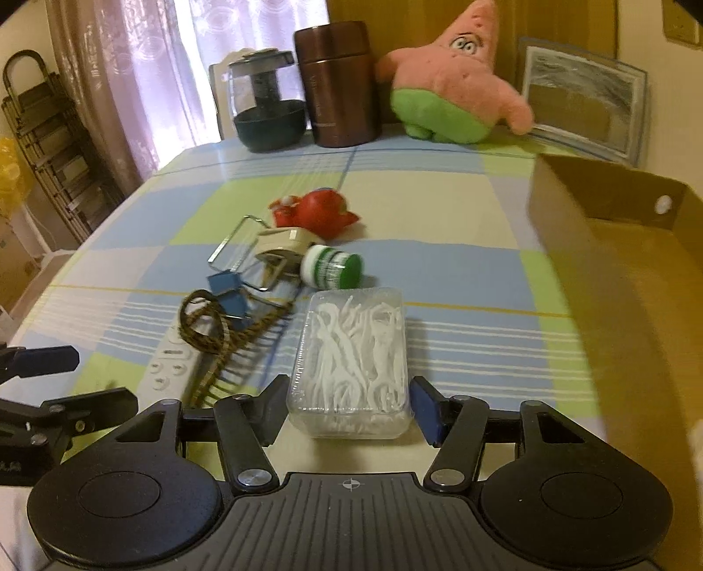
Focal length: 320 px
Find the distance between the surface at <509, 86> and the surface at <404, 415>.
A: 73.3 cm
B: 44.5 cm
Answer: B: 44.5 cm
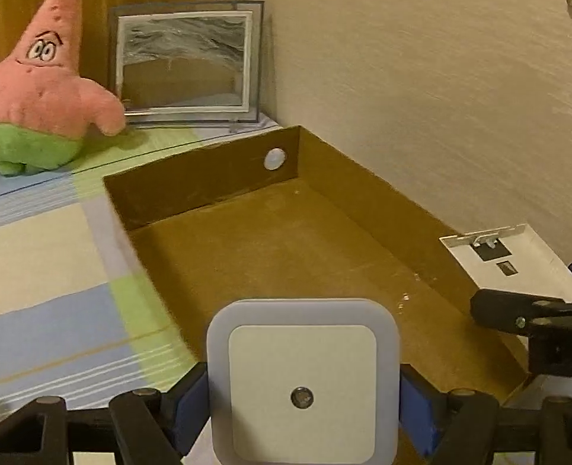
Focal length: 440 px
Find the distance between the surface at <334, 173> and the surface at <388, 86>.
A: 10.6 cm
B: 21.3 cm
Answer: A: 10.6 cm
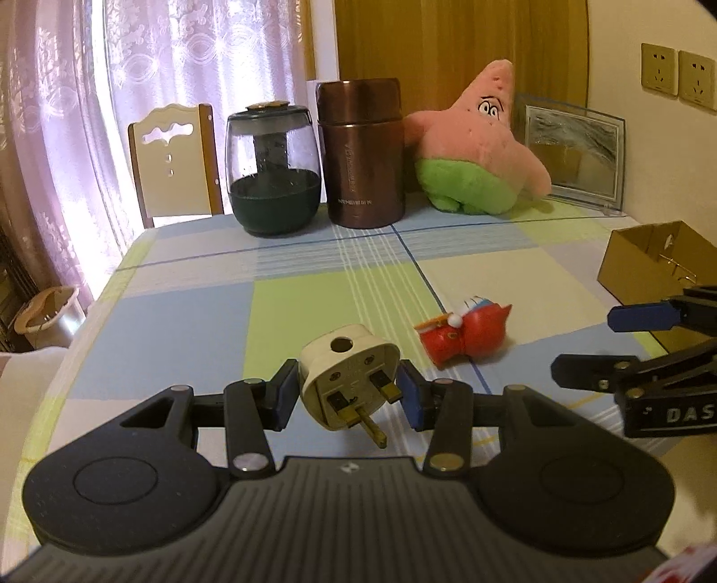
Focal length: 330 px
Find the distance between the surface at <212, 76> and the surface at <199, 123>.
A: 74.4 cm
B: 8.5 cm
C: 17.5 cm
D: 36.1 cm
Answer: D: 36.1 cm
